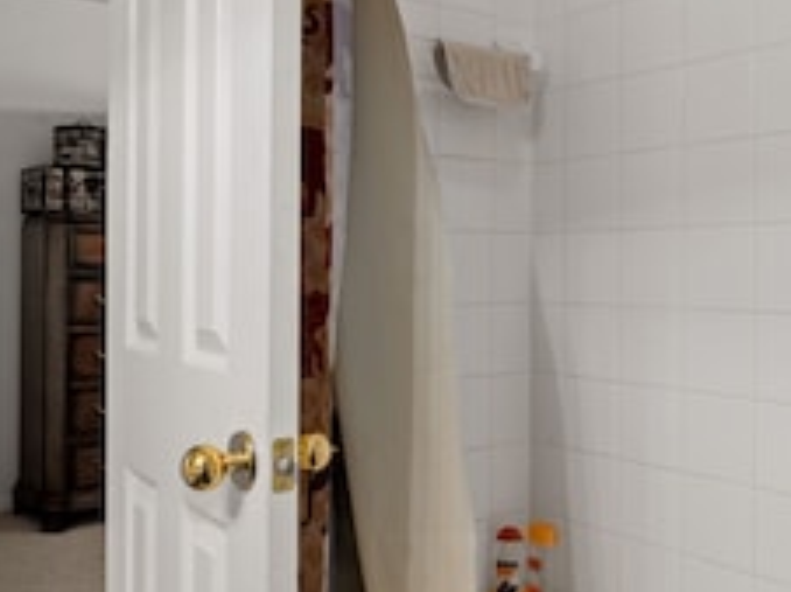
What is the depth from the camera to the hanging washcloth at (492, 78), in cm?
195.4
